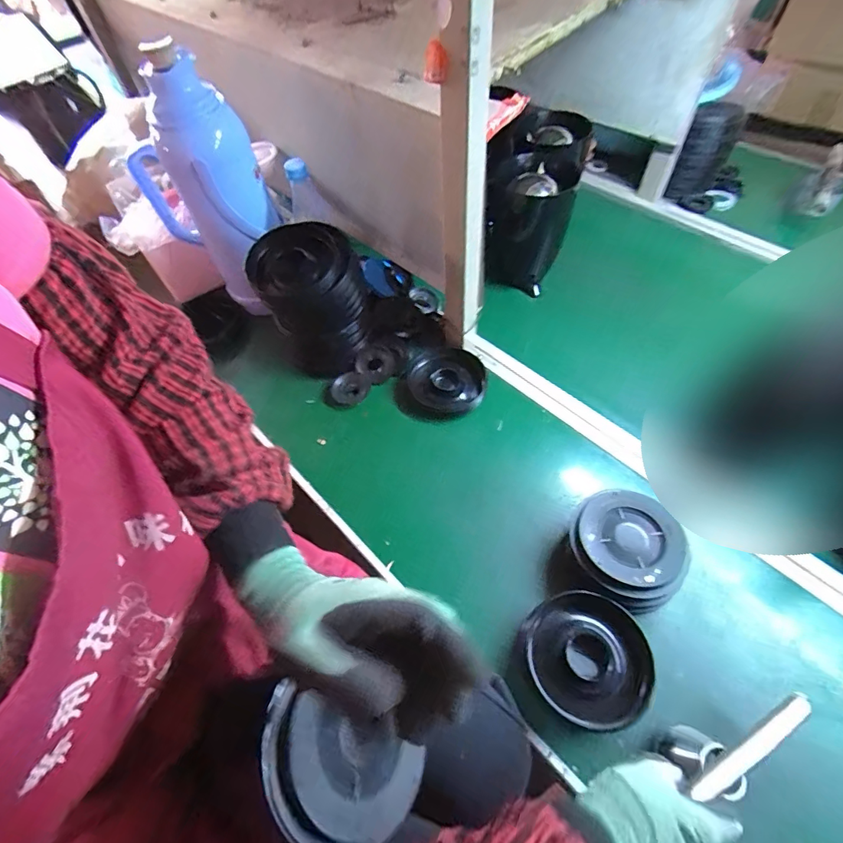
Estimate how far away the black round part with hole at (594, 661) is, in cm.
45.9
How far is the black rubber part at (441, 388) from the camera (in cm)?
66.9
